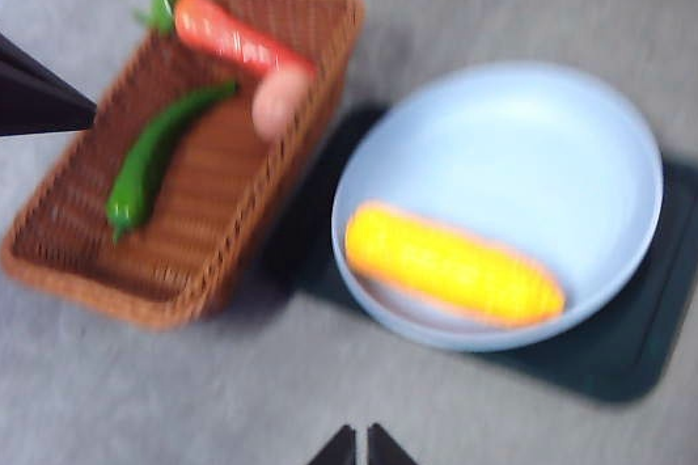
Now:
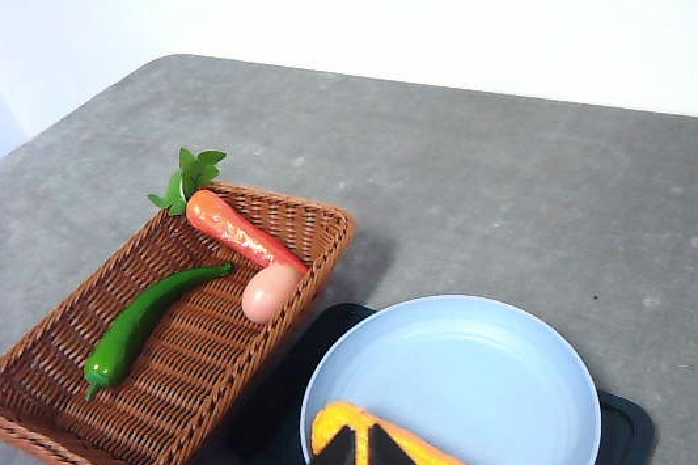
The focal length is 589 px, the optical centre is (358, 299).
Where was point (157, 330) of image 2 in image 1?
[173, 165]
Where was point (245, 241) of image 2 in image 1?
[244, 49]
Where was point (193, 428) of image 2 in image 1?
[221, 252]
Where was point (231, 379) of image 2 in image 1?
[252, 197]
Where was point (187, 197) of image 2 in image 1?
[173, 8]
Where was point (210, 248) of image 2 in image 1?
[209, 67]
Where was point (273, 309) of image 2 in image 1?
[285, 120]
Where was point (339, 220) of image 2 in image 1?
[346, 8]
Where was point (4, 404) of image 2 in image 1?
[34, 256]
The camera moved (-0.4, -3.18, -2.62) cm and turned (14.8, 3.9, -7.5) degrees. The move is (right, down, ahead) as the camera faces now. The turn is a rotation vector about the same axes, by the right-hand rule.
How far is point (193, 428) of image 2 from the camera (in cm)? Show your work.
Match in image 1: (221, 252)
Lens distortion: small
With the camera's turn undone = (221, 252) rotated by (-14.8, -3.9, 7.5) degrees = (174, 385)
Parallax in y = 385 - 428 = -43 px
Pixels from centre = 385 - 299 = 86 px
Depth = (focal length · move down - pixels from centre · move ahead) / parallax = (589 · (-3.18) - 86 · (-2.62)) / (-43) = (-1873.02 - (-225.32)) / (-43) = -1647.7 / (-43) = 38.3 cm
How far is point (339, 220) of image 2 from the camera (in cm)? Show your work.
Match in image 1: (346, 8)
Lens distortion: small
With the camera's turn undone = (346, 8) rotated by (-14.8, -3.9, 7.5) degrees = (334, 177)
Parallax in y = 177 - 220 = -43 px
Pixels from centre = 177 - 299 = -122 px
Depth = (focal length · move down - pixels from centre · move ahead) / parallax = (589 · (-3.18) - (-122) · (-2.62)) / (-43) = (-1873.02 - 319.64) / (-43) = -2192.66 / (-43) = 51.0 cm
